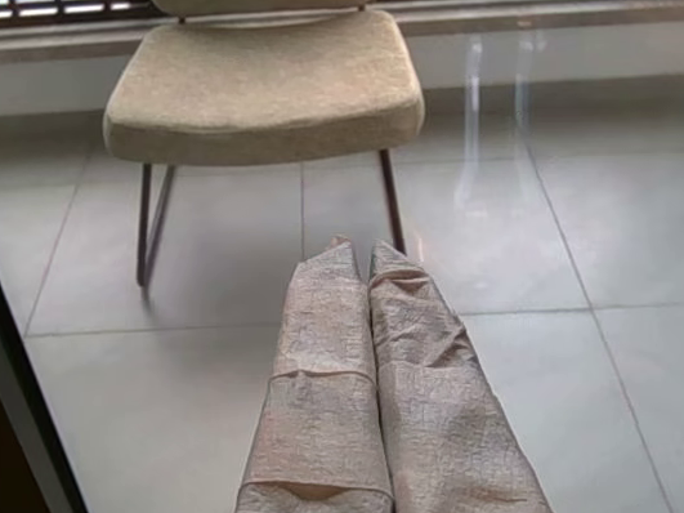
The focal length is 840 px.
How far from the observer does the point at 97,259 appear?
64.19 inches

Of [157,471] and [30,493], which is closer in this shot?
[30,493]

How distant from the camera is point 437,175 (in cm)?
179.1

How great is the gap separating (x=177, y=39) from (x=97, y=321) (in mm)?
567

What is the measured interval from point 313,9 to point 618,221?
0.726 metres

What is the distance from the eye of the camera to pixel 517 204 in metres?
1.739

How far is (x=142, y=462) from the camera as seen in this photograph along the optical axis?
1.289 meters

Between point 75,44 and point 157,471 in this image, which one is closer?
point 157,471

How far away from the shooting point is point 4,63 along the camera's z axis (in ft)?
6.100

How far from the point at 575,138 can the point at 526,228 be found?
1.061 ft

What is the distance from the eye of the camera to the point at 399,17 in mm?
1900

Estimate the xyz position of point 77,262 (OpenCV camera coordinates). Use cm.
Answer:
(-52.2, 1.4, 162.8)

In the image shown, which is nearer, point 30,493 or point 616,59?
point 30,493

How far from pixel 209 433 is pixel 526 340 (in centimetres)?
56.5

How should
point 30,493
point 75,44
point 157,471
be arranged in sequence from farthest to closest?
point 75,44 → point 157,471 → point 30,493

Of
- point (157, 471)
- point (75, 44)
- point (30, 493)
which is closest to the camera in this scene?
point (30, 493)

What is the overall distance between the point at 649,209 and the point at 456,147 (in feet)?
1.365

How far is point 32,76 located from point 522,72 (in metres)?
1.109

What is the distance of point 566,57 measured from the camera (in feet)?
6.410

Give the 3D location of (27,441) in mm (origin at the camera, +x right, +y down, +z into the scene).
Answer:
(-322, 190, 825)

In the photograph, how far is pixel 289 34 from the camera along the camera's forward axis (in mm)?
1645

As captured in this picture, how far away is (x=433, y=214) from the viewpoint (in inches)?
67.75

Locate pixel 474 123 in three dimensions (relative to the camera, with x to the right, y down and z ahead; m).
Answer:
(0.291, -0.289, 1.905)
